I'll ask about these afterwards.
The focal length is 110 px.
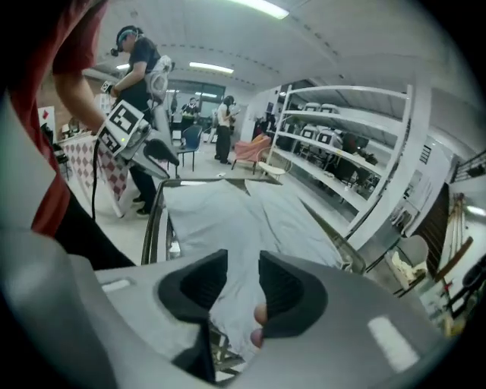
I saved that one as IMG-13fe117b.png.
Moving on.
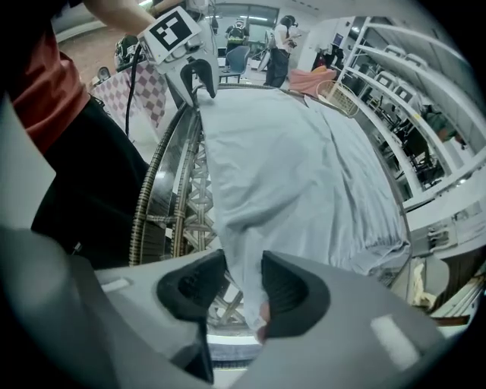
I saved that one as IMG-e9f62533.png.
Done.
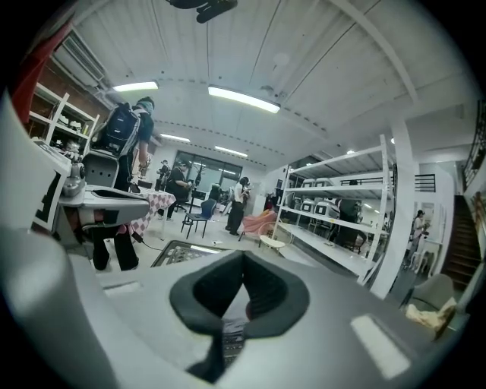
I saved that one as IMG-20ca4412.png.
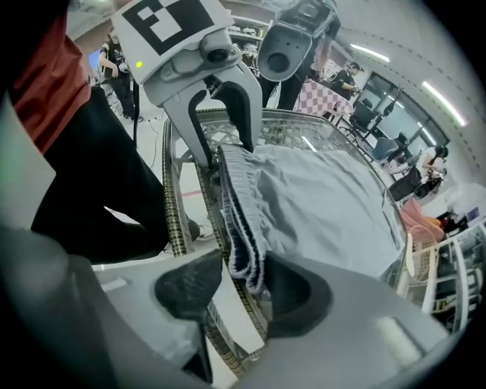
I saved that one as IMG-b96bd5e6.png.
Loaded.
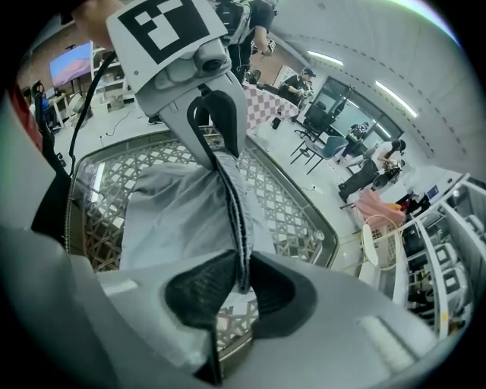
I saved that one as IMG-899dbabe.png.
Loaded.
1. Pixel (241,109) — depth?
Around 12.5 centimetres.
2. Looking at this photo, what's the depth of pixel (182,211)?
About 17.3 centimetres from the camera.
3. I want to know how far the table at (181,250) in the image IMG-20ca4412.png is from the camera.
About 55.7 centimetres from the camera.
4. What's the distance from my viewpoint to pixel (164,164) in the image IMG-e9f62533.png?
Estimated at 15.3 centimetres.
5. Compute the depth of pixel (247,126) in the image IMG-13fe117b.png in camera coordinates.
Close to 452.4 centimetres.
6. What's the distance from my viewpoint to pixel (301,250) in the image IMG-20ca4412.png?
Around 218.2 centimetres.
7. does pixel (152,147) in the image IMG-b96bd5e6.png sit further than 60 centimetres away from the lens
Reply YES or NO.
YES
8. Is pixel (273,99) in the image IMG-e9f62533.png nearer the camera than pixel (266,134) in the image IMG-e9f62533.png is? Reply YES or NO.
NO
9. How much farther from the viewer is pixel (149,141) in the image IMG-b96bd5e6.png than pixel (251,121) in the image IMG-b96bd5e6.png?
Pixel (149,141) in the image IMG-b96bd5e6.png is 88.4 centimetres farther back.
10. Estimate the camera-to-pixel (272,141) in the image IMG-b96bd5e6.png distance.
About 25.9 centimetres from the camera.
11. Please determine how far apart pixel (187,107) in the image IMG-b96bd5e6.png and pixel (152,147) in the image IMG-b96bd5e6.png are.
Looks like 135.7 centimetres.
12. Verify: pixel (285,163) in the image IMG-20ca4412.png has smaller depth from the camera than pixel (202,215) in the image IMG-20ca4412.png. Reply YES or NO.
NO
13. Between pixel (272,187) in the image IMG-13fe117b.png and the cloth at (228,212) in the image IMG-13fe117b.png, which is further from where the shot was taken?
pixel (272,187) in the image IMG-13fe117b.png
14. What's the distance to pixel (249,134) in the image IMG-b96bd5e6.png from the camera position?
13.2 centimetres, roughly.
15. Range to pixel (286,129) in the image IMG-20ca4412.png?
Roughly 256.5 centimetres from the viewpoint.
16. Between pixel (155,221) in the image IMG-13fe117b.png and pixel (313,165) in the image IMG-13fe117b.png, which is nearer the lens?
Pixel (155,221) in the image IMG-13fe117b.png is closer to the camera.
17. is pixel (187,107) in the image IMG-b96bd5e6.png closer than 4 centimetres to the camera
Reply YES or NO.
NO
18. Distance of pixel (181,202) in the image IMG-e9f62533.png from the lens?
Close to 13.9 centimetres.
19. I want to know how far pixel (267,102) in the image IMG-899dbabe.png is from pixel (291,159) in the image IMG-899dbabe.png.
Close to 116.1 centimetres.
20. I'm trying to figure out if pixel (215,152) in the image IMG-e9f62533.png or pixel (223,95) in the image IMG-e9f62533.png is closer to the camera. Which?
Pixel (215,152) in the image IMG-e9f62533.png is in front.
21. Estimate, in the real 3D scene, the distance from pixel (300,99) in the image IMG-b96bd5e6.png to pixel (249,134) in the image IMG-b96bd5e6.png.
I get 130.0 centimetres.
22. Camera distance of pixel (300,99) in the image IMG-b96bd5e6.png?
Estimated at 89.7 centimetres.
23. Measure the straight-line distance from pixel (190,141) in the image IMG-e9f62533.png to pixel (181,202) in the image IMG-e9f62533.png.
It comes to 10.8 centimetres.
